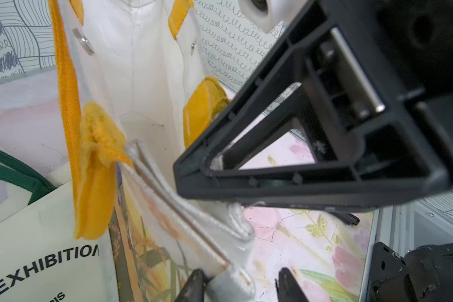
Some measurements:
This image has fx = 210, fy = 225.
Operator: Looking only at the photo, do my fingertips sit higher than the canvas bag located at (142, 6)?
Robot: no
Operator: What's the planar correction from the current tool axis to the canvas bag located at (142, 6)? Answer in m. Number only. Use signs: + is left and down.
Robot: (0.101, -0.124)
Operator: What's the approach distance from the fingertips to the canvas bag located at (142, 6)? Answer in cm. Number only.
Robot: 19.8
